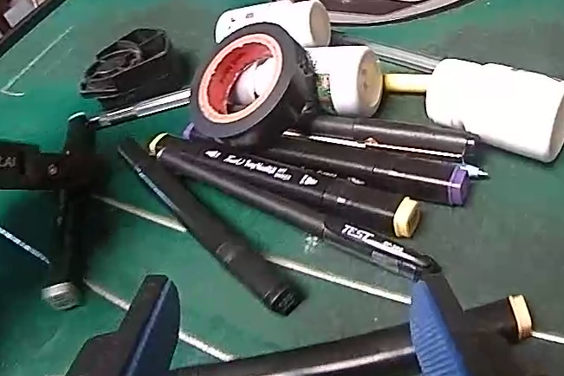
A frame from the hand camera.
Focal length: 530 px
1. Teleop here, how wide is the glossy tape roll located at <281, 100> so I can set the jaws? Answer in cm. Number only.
6.1
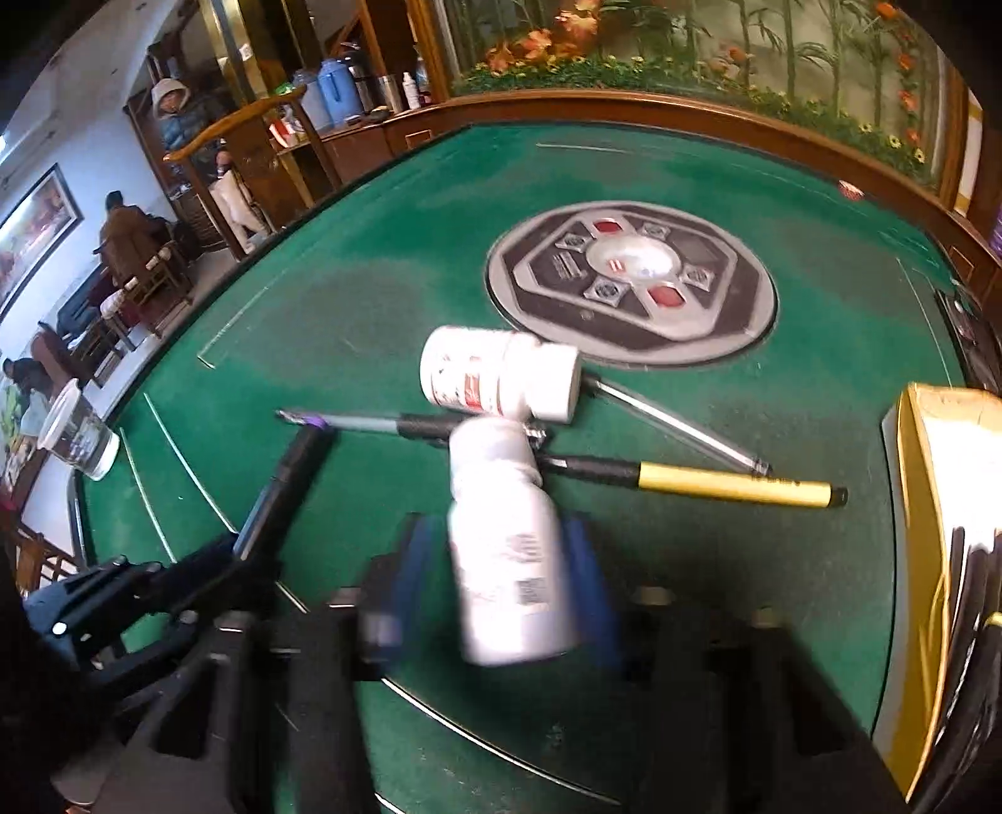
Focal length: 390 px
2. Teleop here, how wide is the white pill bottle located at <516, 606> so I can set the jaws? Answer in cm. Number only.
3.3
